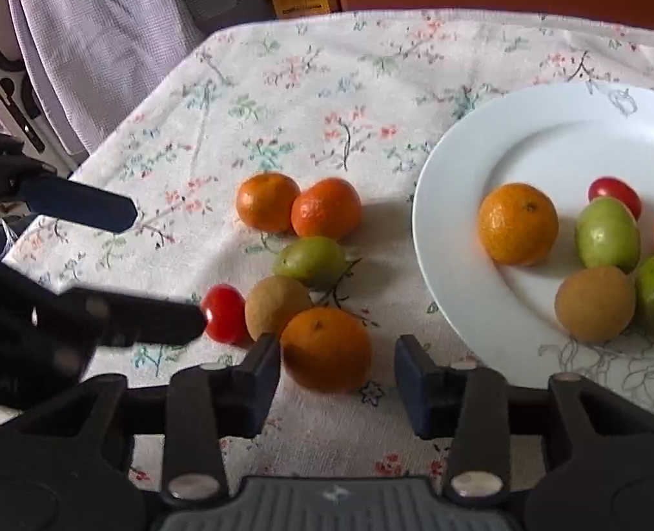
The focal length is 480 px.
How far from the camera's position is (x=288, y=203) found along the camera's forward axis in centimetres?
22.7

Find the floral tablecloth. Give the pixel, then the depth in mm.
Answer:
(276, 88), 333 mm

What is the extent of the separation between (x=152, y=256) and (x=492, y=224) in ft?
0.569

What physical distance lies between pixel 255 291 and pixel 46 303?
87mm

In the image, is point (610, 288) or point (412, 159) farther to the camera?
point (412, 159)

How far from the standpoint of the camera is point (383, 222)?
0.742 ft

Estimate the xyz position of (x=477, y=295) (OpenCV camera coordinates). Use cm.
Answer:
(5.8, 1.2, 17.8)

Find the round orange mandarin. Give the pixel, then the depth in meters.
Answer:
(326, 348), 0.140 meters

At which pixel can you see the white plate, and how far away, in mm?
[470, 160], 224 mm

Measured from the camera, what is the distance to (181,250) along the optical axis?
246 mm

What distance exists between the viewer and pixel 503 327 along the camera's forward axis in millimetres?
167

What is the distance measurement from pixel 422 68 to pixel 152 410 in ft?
0.951

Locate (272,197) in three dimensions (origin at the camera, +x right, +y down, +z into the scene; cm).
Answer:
(-2.6, -3.2, 22.5)

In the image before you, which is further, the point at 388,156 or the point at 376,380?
the point at 388,156

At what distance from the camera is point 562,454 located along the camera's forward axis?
0.221 feet

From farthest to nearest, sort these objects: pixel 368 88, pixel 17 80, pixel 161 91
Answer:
pixel 17 80 > pixel 161 91 > pixel 368 88

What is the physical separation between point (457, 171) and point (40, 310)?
18.4 cm

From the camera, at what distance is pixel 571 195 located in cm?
20.6

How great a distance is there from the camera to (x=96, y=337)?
12.5 centimetres

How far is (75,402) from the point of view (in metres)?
0.078
